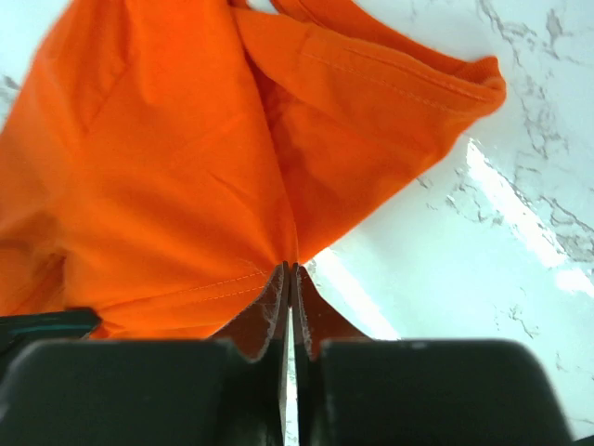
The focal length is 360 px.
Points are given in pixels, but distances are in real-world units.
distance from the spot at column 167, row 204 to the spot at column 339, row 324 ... 5.8 inches
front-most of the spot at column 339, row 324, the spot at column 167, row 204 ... The spot at column 339, row 324
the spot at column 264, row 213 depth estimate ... 7.5 inches
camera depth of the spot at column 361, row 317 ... 8.1 inches
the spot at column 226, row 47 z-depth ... 7.1 inches
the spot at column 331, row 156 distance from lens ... 7.2 inches
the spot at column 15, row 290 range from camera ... 10.4 inches
